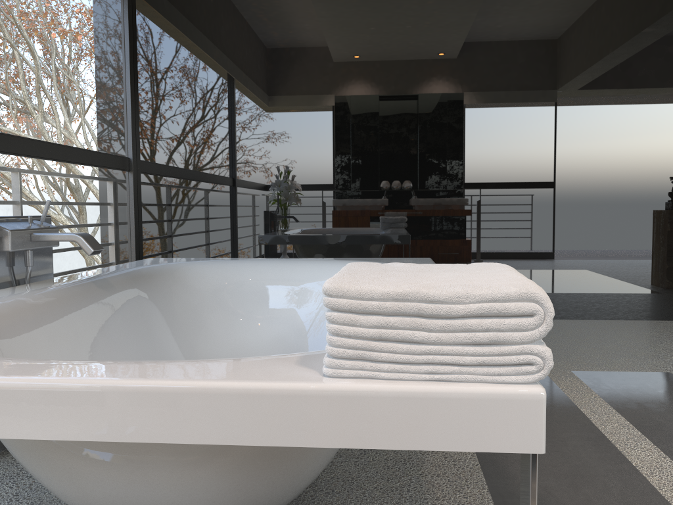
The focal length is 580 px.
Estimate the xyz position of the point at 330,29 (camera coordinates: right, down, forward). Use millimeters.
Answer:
(-36, -1410, 3793)

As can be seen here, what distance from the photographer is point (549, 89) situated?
12.1ft

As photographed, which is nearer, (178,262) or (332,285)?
(332,285)

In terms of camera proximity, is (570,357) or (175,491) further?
(570,357)

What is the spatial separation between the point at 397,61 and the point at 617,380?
233 centimetres

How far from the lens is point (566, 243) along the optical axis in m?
3.75

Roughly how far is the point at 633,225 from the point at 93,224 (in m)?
5.48

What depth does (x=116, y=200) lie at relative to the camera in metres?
7.23

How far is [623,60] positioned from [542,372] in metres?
3.54

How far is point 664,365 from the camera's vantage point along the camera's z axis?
2686 millimetres

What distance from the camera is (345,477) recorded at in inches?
62.5

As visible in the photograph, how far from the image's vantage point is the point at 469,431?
2.42 feet

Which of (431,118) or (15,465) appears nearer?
(15,465)

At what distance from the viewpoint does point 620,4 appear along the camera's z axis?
143 inches

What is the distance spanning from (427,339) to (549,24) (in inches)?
138

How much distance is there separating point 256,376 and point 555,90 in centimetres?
347

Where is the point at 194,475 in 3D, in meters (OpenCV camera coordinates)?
(-0.25, 0.41, 1.04)

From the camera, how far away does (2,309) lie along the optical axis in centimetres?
146

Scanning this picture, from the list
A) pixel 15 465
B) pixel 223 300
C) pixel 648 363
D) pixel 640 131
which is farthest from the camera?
pixel 640 131

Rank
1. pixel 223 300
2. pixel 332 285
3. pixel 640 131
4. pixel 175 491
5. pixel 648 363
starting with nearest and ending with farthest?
pixel 332 285
pixel 175 491
pixel 223 300
pixel 648 363
pixel 640 131

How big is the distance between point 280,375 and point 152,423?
181 millimetres

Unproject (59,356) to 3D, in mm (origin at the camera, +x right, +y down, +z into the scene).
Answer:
(-759, 300, 1597)

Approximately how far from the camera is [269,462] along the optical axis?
108 centimetres
